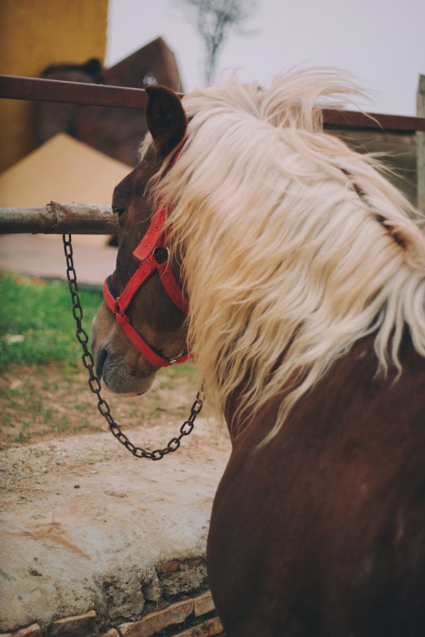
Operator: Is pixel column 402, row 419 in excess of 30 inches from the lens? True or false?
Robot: True.
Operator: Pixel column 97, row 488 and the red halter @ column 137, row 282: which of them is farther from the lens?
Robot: Pixel column 97, row 488.
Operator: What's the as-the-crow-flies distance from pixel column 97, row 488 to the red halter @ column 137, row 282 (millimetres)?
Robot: 715 millimetres.
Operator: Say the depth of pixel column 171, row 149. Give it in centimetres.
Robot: 157.8 centimetres.
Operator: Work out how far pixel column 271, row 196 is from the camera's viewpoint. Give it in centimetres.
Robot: 143.3 centimetres.
